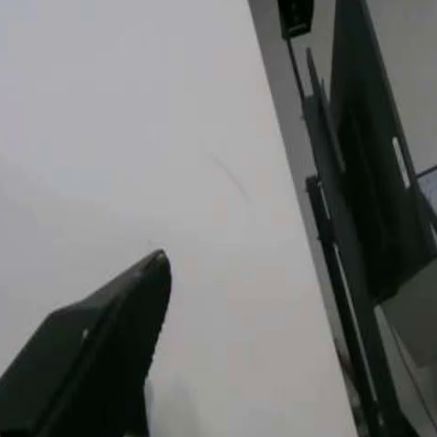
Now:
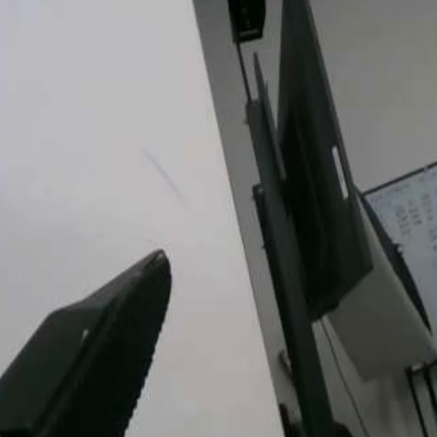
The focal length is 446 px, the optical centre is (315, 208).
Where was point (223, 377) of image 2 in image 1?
[292, 367]
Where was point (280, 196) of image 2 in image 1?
[339, 189]
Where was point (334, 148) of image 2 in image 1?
[394, 139]
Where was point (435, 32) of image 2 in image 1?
out of view
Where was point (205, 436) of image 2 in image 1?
[278, 423]
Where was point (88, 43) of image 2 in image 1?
[153, 54]
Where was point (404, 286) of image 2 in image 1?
out of view
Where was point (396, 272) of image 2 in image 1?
out of view
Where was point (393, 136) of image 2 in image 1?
out of view
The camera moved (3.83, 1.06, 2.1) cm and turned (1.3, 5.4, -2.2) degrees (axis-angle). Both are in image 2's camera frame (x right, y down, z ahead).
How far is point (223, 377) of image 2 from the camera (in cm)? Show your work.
Match in image 1: (292, 367)
Lens distortion: small, but non-square pixels can throw off triangulation
Estimated depth ≈ 82.4 cm
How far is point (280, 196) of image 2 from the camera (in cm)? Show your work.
Match in image 1: (339, 189)
Lens distortion: small
Corrected for the turn = (339, 189) rotated by (-1.3, -5.4, 2.2) degrees = (297, 199)
Parallax in x = 297 − 280 = 17 px
Pixels from centre = 297 − 315 = -18 px
Depth = (focal length × move right − pixels from centre × move ahead) ÷ parallax = (446 × 3.83 − (-18) × 2.1) ÷ 17 = (1708.18 − (-37.8)) ÷ 17 = 1745.98 ÷ 17 = 102.7 cm
